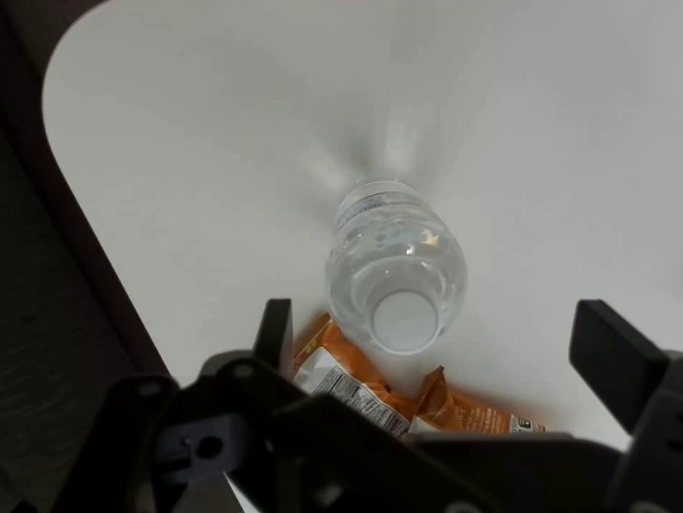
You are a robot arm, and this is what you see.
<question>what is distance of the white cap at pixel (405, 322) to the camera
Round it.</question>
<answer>Looks like 18 cm.</answer>
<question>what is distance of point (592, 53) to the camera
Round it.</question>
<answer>Looks like 34 cm.</answer>
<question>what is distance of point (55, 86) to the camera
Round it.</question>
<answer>Looks like 36 cm.</answer>
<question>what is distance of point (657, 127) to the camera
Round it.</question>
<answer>Looks like 35 cm.</answer>
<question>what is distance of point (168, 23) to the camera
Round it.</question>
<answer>Looks like 34 cm.</answer>
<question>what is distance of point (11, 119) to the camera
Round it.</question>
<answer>Looks like 82 cm.</answer>
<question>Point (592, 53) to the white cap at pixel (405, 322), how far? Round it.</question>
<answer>About 26 cm apart.</answer>
